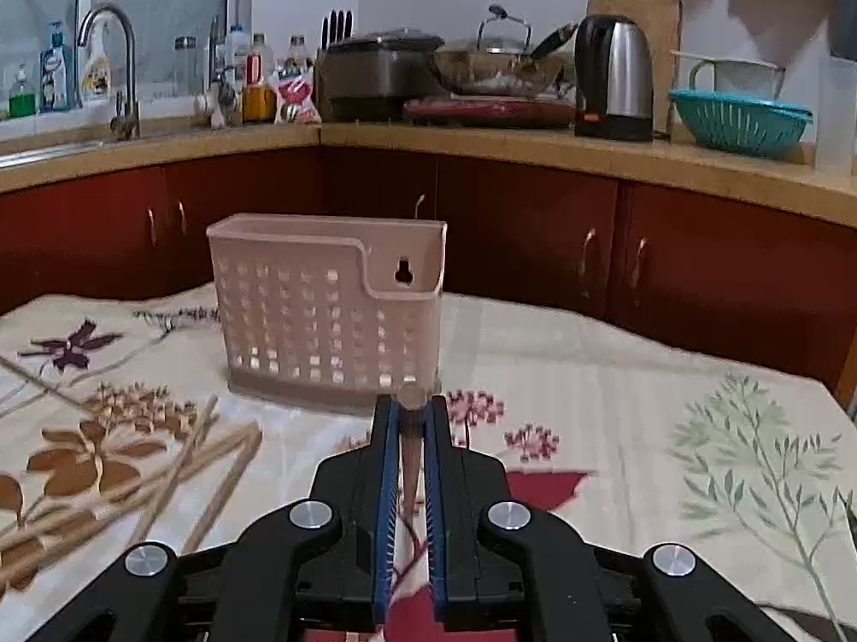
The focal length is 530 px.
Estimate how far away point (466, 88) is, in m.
1.082
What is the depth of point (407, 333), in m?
0.391
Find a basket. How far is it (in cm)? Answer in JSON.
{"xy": [327, 304], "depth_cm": 38.8}
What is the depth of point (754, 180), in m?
0.540
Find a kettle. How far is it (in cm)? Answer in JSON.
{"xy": [613, 45], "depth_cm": 78.4}
